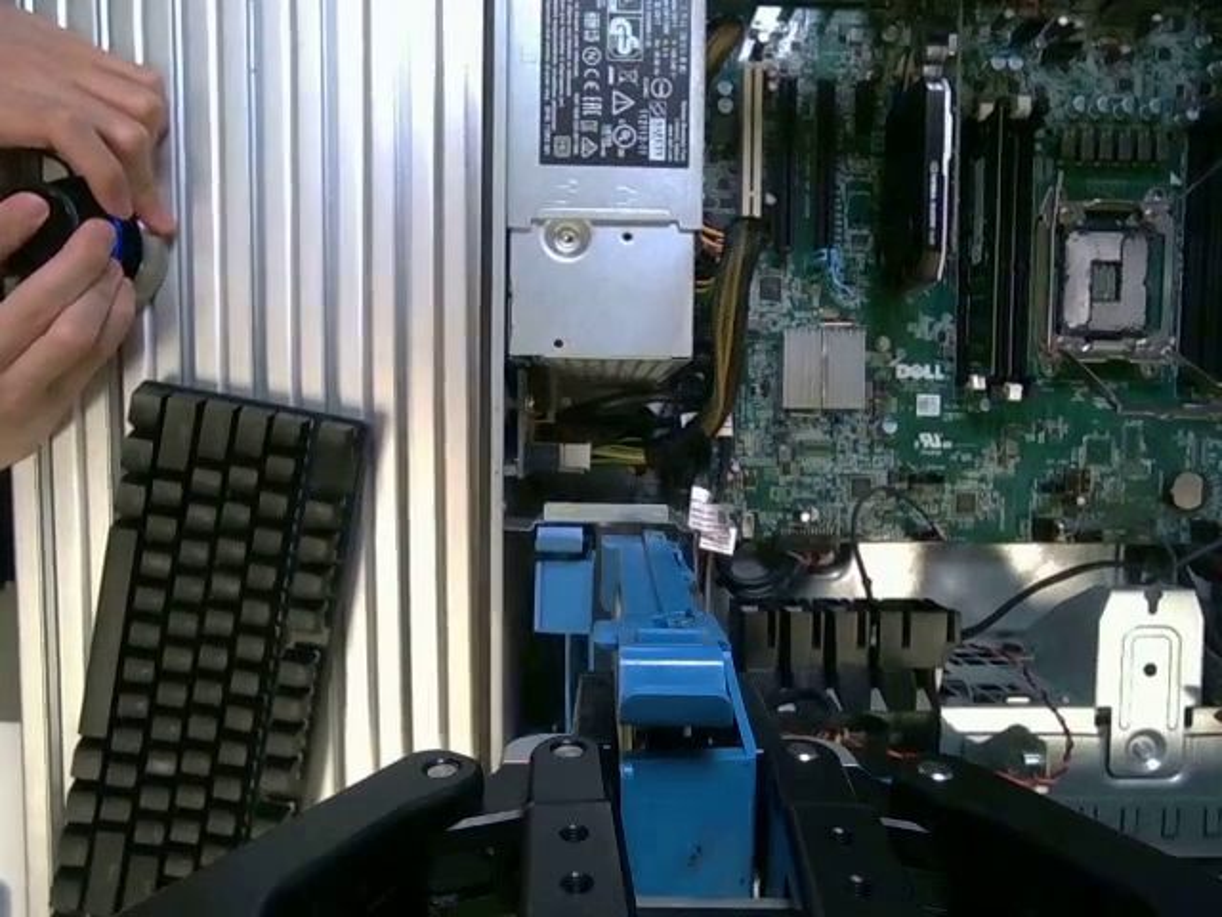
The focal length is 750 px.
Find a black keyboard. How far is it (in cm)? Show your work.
Location: (239, 491)
Opposite edges: (92, 646), (320, 683)
Apparent span = √((320 − 92)² + (683 − 646)²) = 231 px
True span ≈ 12.1 cm
Depth = focal length × true span ÷ apparent span = 750 × 12.1 ÷ 231 = 39.3 cm
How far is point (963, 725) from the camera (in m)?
0.335
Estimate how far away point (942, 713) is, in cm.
33.5
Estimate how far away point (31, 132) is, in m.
0.353
